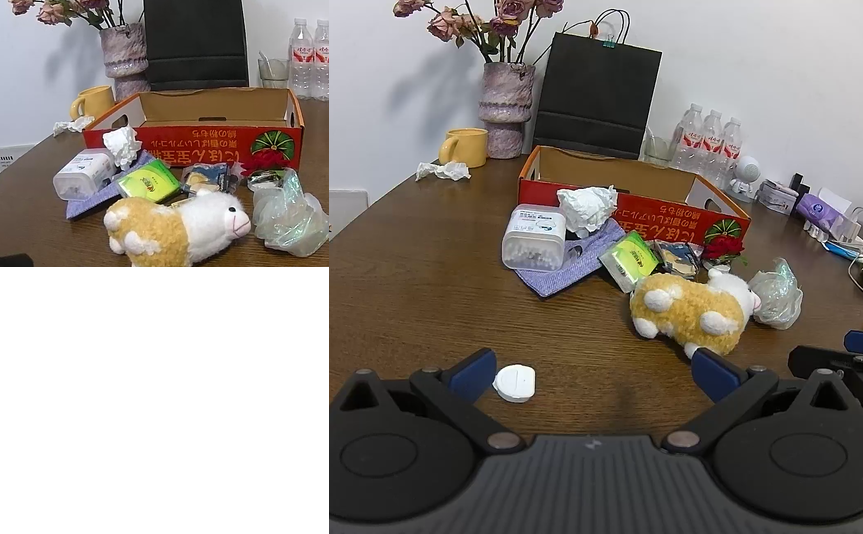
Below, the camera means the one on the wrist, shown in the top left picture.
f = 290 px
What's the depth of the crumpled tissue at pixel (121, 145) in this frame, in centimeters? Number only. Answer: 38.4
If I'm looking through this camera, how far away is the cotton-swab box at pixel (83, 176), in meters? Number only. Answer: 0.369
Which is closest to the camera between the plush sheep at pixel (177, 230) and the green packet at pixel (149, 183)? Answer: plush sheep
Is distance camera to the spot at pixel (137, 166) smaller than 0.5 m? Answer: yes
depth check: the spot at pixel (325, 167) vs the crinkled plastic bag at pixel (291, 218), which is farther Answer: spot at pixel (325, 167)
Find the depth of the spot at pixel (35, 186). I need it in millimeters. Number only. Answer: 464
